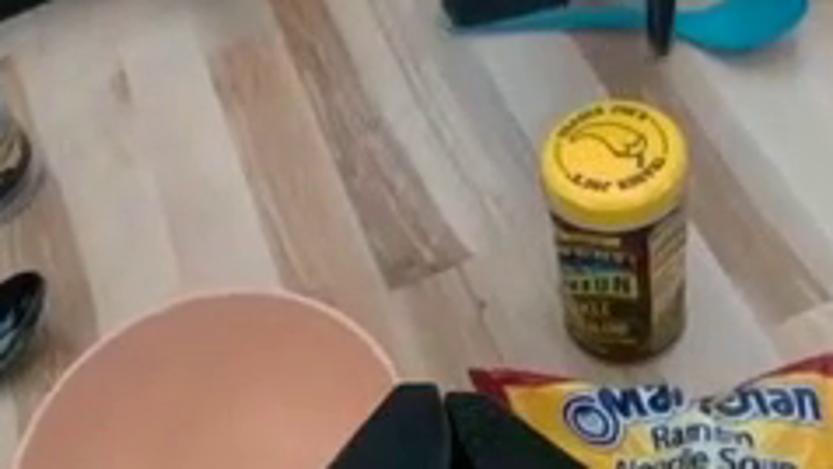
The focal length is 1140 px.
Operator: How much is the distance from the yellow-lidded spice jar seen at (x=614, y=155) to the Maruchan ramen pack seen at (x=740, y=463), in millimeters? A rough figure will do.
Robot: Roughly 108 millimetres
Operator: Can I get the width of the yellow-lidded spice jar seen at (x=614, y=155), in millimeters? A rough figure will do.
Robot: Roughly 44 millimetres
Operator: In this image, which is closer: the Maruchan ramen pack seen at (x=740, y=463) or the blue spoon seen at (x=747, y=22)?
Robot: The Maruchan ramen pack
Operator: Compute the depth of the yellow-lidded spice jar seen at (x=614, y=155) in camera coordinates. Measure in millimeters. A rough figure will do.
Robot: Roughly 382 millimetres
